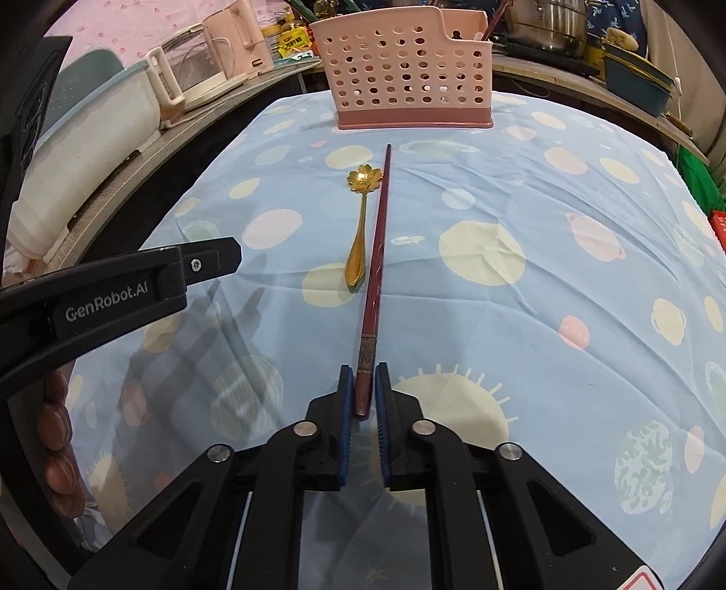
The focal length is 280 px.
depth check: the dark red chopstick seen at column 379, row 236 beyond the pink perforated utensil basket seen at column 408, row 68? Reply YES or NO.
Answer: NO.
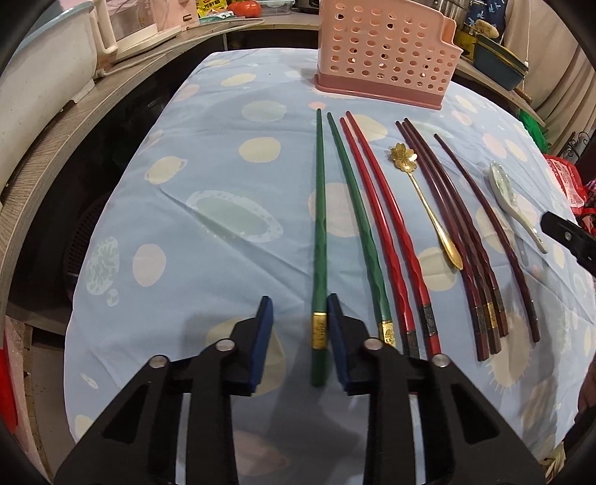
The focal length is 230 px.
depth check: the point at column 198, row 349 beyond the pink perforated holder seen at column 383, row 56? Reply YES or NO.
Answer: NO.
